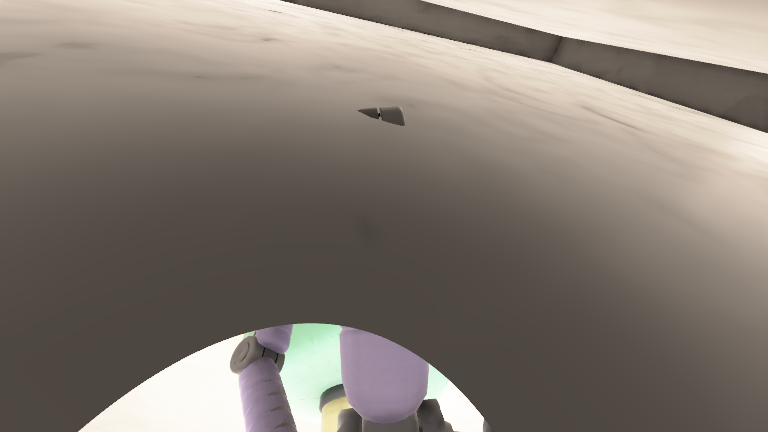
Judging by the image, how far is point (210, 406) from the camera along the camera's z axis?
3.778ft

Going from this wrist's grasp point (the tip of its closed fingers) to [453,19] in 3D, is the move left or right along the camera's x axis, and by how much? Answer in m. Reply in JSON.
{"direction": "right", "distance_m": 0.086}

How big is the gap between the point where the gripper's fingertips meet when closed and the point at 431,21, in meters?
0.311

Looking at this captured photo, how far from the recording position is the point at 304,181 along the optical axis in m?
0.031

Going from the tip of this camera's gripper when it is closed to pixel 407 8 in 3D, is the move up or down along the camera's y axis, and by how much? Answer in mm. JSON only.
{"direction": "up", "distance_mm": 235}

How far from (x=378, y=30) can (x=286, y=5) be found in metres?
0.097

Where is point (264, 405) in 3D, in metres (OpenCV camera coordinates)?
(-0.038, 0.060, 0.091)

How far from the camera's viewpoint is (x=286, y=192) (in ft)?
0.095

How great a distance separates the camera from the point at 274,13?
18.0cm

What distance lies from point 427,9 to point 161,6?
0.980 ft

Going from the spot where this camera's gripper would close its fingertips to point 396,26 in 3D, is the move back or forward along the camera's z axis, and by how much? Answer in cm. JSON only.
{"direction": "forward", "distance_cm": 20.3}

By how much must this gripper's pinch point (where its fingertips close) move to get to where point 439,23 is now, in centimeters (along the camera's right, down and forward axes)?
(7.0, -22.6, 20.6)

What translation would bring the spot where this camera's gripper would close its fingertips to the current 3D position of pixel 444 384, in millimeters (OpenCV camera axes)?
(174, 470, 674)

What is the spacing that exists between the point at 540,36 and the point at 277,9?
317 millimetres

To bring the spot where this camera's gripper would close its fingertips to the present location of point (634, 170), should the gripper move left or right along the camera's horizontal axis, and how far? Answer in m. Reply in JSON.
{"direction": "right", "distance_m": 0.056}

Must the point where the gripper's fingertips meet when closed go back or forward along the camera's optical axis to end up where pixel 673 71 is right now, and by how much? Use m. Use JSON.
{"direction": "forward", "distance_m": 0.104}

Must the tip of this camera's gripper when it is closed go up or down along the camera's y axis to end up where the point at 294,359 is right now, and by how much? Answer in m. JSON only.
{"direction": "down", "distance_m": 0.318}

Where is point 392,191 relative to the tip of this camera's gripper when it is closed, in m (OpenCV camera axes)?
(0.006, -0.003, -0.099)

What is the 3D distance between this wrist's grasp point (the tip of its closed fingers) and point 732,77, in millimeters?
274

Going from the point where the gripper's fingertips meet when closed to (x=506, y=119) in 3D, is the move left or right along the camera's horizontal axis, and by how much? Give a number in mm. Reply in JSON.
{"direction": "right", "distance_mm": 36}
